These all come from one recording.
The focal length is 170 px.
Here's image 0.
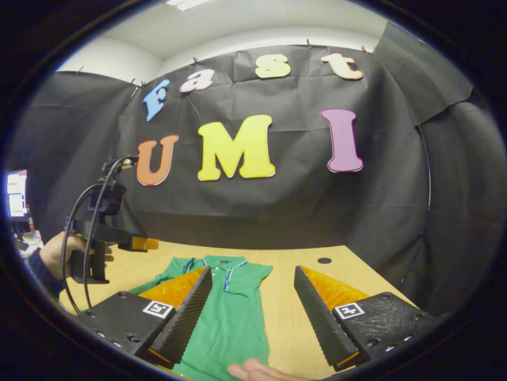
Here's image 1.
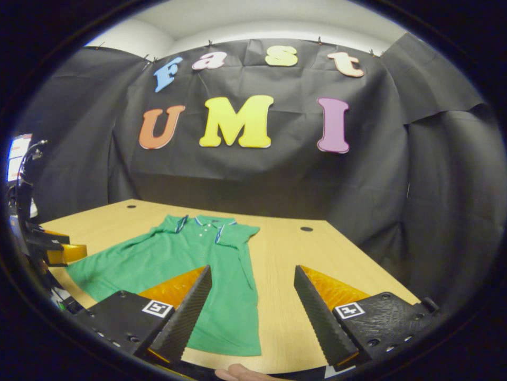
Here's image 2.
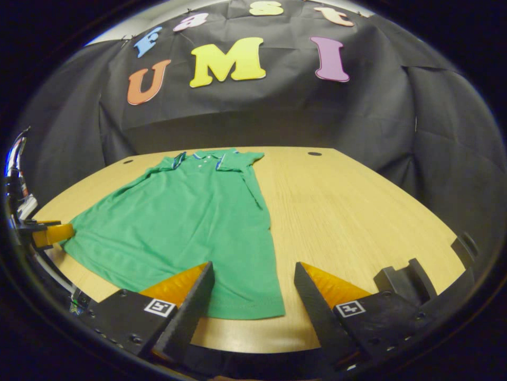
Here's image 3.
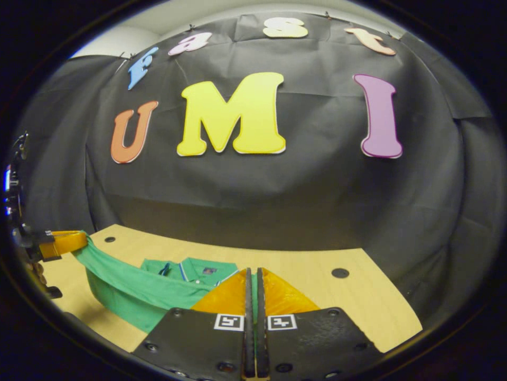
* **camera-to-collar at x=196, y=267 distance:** 0.418 m.
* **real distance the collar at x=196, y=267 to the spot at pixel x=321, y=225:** 0.398 m.
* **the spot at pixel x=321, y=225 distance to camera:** 0.473 m.
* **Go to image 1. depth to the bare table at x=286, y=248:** 0.472 m.
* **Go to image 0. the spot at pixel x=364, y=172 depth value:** 0.570 m.
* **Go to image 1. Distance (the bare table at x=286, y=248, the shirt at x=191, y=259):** 0.276 m.
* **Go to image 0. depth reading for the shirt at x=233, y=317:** 0.280 m.
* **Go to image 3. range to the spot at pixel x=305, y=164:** 0.430 m.
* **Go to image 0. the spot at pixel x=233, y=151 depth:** 0.716 m.
